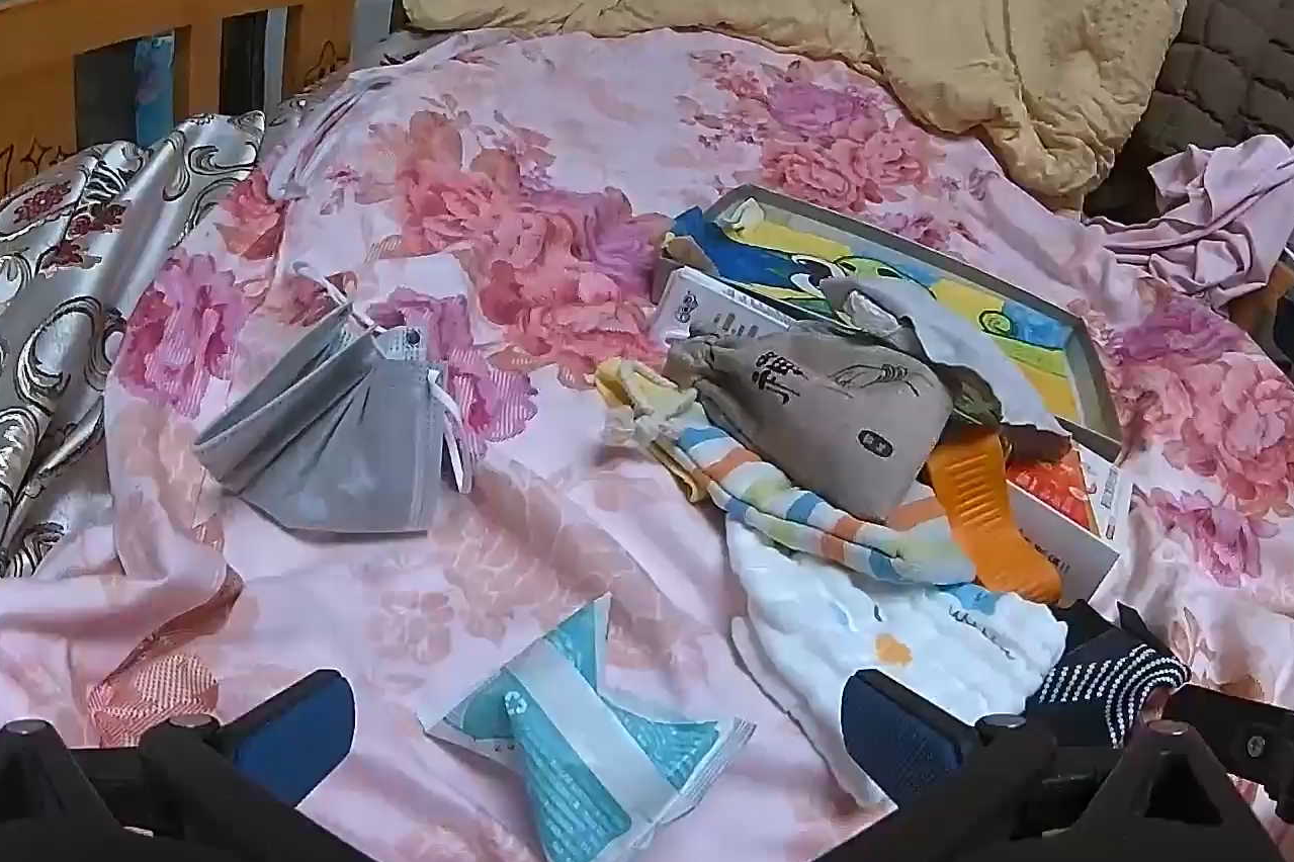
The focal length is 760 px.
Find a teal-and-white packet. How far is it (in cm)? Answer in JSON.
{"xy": [590, 740], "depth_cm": 20.6}
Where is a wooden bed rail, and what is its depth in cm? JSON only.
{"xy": [33, 52], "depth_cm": 34.2}
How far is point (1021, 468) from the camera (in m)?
0.361
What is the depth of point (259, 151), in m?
0.467
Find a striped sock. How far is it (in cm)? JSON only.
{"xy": [792, 507], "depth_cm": 29.0}
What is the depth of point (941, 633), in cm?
26.8
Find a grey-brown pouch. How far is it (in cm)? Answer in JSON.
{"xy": [823, 416], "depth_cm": 30.3}
